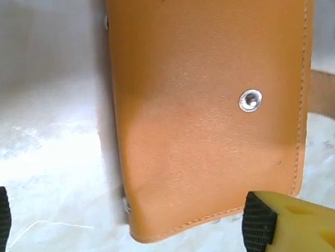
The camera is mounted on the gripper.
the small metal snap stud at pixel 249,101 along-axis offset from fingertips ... 49 millimetres
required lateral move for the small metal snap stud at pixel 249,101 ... right
